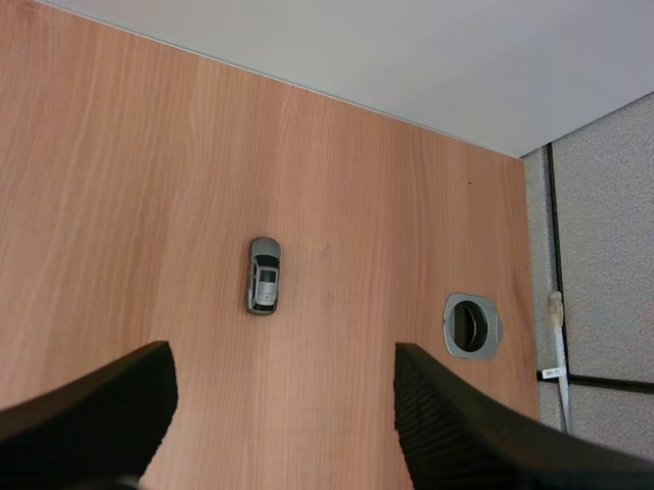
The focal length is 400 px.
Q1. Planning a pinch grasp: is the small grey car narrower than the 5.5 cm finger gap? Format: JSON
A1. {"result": true}

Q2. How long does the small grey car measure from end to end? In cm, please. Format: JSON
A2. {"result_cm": 6.6}

